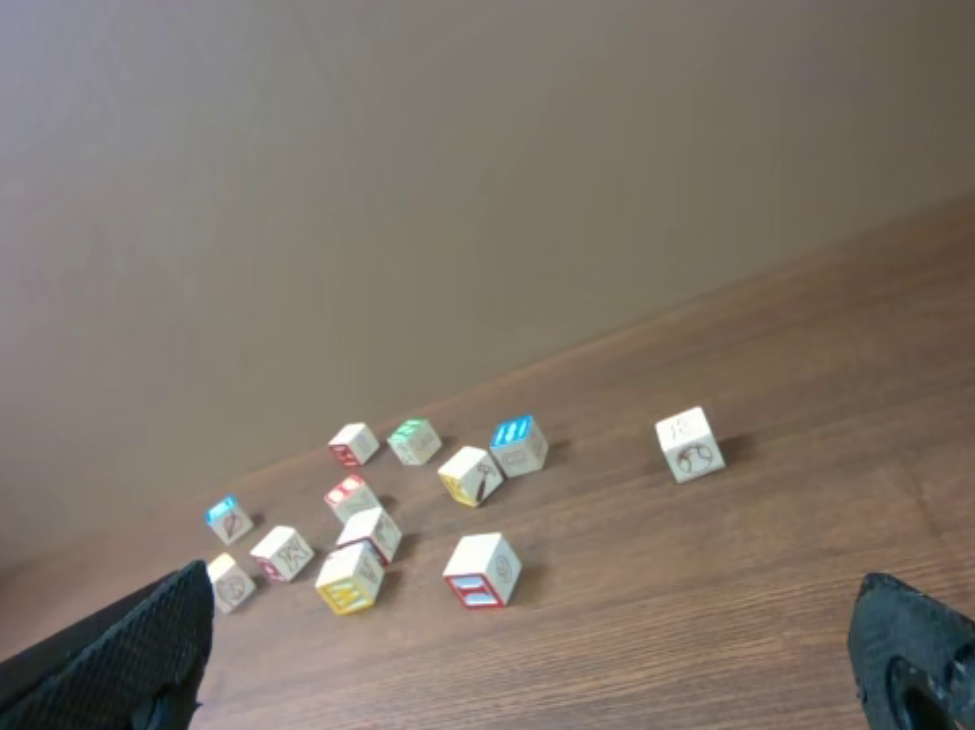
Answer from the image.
Of the cream cube at column 482, row 574 and the shell-and-W cube at column 472, row 478, the one with the larger depth is the shell-and-W cube.
For the yellow-faced cube at column 349, row 578, the width is 4.2 cm.
Measured across, the cream cube at column 482, row 574 comes to 3.8 cm.
